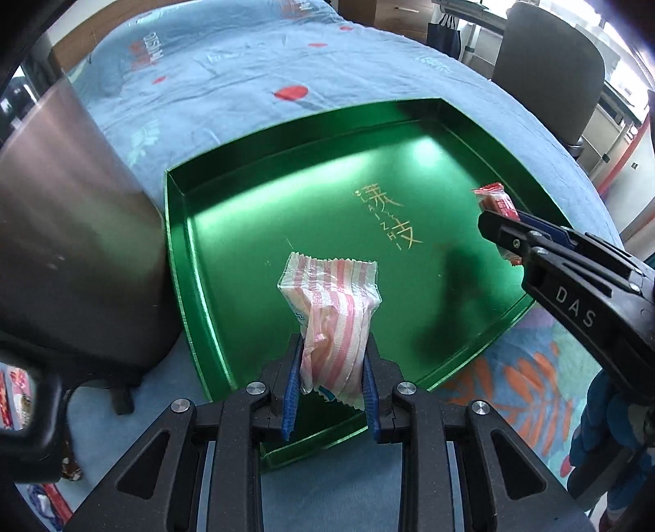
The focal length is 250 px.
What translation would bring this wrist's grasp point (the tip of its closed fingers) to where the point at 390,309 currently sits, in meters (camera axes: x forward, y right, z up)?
(0.017, 0.037, 0.015)

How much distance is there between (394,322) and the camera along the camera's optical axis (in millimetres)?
144

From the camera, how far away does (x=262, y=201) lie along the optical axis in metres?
0.182

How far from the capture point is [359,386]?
95mm

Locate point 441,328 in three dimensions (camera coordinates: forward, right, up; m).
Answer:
(0.142, 0.070, -0.032)

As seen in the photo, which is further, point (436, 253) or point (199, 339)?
point (436, 253)

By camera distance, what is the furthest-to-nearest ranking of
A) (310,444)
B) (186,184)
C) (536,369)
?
(186,184), (536,369), (310,444)

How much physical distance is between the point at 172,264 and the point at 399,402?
0.134m

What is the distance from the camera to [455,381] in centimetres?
12.5

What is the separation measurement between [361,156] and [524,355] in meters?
0.206

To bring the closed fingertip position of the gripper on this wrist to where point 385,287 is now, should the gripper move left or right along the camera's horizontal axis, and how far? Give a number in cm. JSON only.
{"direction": "right", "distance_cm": 3.5}

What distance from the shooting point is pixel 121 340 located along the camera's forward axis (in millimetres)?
100

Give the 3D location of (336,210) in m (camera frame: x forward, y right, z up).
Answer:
(0.178, 0.005, 0.048)

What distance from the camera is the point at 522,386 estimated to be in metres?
0.119

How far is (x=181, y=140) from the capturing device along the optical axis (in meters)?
0.214

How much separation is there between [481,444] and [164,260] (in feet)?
0.565

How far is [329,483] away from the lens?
0.102 metres

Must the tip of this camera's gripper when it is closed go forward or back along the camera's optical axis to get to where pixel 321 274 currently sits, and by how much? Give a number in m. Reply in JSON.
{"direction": "back", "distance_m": 0.024}

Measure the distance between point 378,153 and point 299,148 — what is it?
72 mm

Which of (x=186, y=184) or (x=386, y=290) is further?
(x=186, y=184)

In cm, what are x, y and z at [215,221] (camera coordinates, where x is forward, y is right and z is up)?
(17.5, -8.7, 4.2)

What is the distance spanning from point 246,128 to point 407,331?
0.240 meters

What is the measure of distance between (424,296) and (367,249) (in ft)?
0.158

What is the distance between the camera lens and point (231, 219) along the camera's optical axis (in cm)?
17.6

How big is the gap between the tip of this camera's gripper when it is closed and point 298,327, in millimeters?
22

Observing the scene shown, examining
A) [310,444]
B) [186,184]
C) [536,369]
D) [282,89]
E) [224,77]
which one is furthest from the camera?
[224,77]

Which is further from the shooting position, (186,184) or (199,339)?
(186,184)
